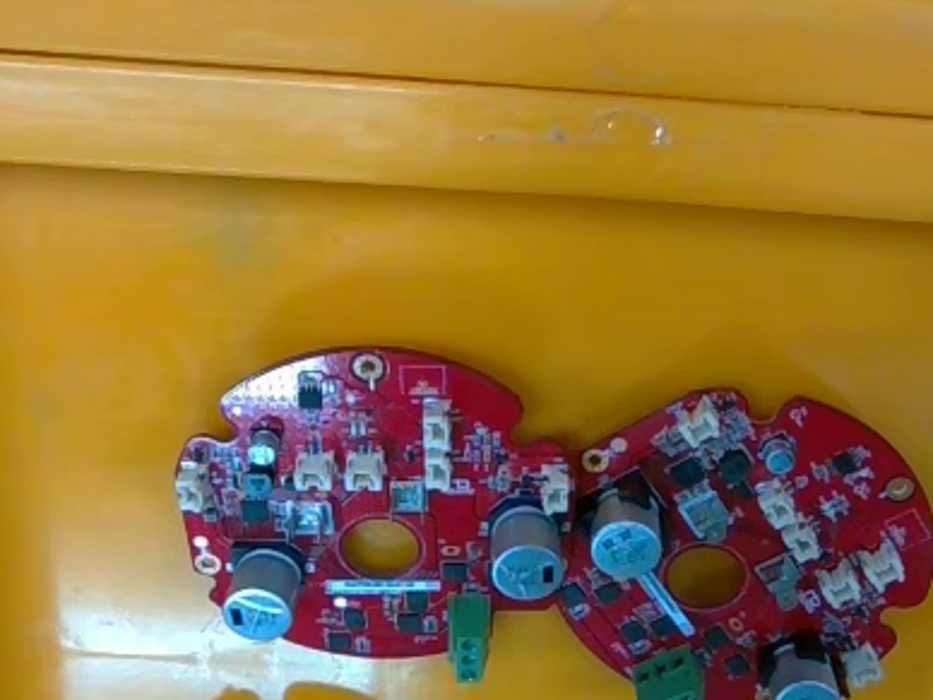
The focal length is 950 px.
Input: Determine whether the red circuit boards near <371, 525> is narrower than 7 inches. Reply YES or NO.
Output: YES
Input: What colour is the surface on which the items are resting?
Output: The surface is yellow-orange.
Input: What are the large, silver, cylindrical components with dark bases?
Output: Electrolytic capacitors
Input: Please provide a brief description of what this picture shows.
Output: Two red circuit boards populated with electronic components lie side by side on a glossy yellow-orange surface with a raised ledge behind them.
